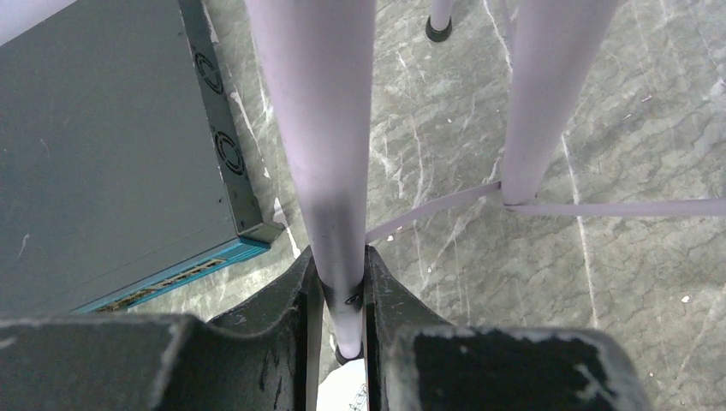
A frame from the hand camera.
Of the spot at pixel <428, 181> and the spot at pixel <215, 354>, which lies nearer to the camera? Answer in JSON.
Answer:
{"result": "spot at pixel <215, 354>"}
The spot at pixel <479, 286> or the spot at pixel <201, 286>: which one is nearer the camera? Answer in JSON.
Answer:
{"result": "spot at pixel <479, 286>"}
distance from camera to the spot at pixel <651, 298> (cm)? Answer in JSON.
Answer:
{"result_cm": 21.8}
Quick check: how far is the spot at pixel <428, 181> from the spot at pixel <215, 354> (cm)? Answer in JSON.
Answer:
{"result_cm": 24.0}
